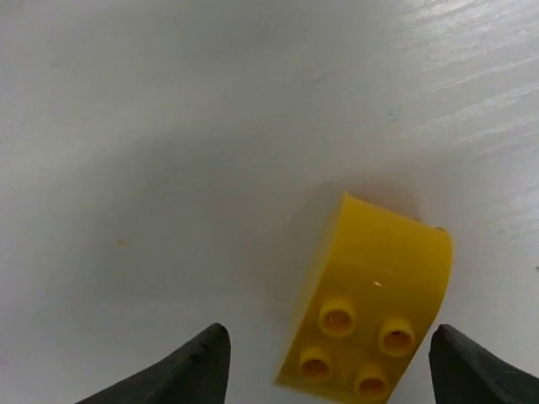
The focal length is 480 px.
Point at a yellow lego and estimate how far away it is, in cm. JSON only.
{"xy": [375, 286], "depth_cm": 11.7}
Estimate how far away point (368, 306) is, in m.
0.119
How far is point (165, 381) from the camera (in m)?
0.097
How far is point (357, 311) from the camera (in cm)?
11.9
